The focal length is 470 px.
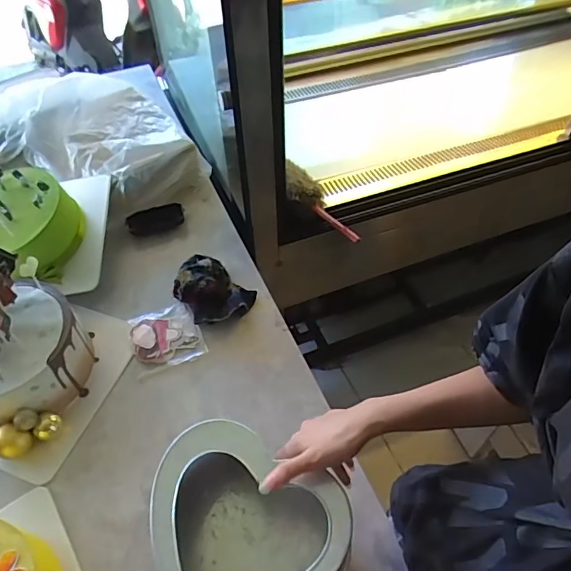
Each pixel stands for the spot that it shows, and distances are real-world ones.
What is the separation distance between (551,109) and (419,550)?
204.6cm

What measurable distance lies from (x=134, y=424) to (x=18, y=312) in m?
0.229

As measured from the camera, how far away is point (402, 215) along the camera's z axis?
1023 mm

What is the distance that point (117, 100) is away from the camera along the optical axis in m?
1.047

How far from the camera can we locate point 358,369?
1.470m

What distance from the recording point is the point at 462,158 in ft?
3.724

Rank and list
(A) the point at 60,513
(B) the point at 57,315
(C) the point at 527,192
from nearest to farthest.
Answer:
(A) the point at 60,513, (B) the point at 57,315, (C) the point at 527,192

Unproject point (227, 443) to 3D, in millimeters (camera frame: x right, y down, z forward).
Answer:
(-61, 166, 495)

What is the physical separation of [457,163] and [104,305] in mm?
853

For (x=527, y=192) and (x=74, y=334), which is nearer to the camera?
(x=74, y=334)

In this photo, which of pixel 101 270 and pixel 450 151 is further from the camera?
pixel 450 151

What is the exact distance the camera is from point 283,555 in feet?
1.632

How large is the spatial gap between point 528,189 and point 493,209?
93mm

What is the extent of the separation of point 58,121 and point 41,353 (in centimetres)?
60.8

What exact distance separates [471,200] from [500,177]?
0.259ft

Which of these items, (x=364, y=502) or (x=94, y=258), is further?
(x=94, y=258)

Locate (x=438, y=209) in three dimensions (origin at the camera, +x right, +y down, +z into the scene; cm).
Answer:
(34.2, -17.2, 105.9)

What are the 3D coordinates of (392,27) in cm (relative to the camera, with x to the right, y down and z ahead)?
(45.1, -109.1, 199.5)

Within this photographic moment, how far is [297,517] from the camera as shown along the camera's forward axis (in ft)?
1.720

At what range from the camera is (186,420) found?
2.238 feet

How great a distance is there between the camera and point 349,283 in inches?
45.00

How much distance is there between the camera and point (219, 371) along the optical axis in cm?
71.9

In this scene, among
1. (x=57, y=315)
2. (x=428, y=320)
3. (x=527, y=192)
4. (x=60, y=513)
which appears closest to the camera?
(x=60, y=513)
